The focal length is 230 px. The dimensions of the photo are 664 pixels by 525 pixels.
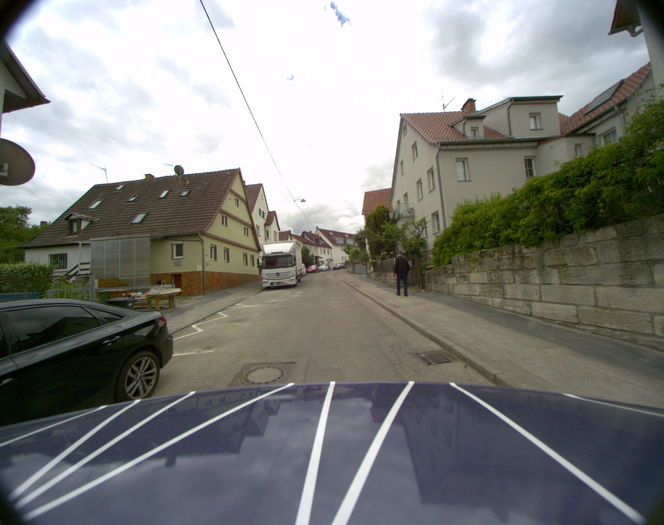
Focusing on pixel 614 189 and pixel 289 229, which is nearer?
pixel 614 189

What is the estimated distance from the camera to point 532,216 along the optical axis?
168 inches

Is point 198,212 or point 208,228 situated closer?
point 208,228

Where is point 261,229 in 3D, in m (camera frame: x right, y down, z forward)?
(-9.84, -4.89, 32.06)

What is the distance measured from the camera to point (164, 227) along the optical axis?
16498 mm

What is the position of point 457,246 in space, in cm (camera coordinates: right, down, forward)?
(389, -59, 730)

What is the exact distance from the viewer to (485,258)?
231 inches

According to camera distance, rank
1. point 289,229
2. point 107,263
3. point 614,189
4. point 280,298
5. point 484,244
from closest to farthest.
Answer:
point 614,189
point 484,244
point 280,298
point 107,263
point 289,229

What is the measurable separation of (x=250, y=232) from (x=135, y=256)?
1001cm

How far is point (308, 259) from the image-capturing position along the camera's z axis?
152ft

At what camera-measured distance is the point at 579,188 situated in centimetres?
358

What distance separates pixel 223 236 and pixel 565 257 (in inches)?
755

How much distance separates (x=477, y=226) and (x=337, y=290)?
911cm

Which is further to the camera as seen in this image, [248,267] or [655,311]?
[248,267]

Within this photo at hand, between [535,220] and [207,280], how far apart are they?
1707cm

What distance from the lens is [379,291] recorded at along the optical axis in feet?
38.8

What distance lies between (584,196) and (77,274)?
23.2m

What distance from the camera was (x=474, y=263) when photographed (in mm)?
6284

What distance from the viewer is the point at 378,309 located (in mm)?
8200

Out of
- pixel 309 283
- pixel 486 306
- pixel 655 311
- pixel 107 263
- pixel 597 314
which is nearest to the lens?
pixel 655 311

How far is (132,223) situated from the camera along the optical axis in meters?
17.1

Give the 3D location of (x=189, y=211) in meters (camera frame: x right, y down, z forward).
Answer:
(-11.22, -4.18, 18.24)

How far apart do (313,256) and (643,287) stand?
52.2m
